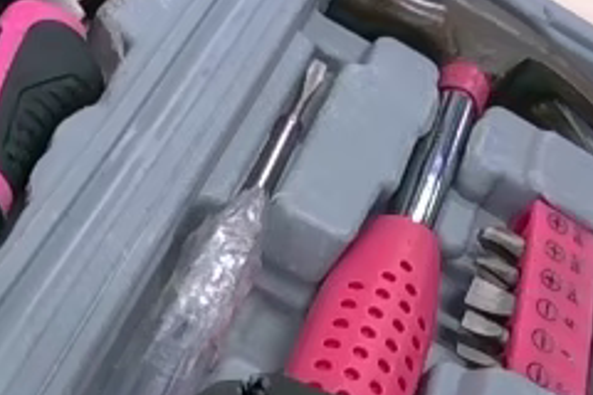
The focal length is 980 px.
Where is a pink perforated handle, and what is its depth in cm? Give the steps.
Position in the image: (364, 341)
Endpoints: (316, 298), (429, 342)
Size in pixels = sqrt((429 - 316)^2 + (342 - 298)^2) = 121 px
Physical size ≈ 2.1 cm
Distance = focal length * physical size / size in pixels = 980 * 2.1 / 121 = 17.0 cm
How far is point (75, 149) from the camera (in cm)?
16.6
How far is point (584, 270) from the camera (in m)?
0.190
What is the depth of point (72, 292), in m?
0.148
